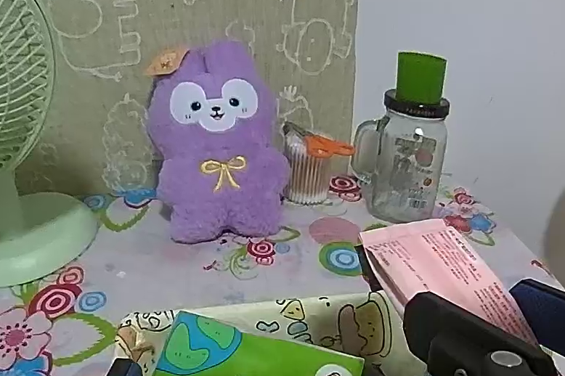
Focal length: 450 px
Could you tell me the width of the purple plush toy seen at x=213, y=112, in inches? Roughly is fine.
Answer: 5 inches
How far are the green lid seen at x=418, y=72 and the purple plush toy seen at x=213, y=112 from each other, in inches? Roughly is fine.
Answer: 8 inches
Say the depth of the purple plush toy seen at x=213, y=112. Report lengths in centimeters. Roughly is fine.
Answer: 43 centimeters
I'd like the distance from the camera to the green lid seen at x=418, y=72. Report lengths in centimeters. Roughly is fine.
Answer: 40 centimeters
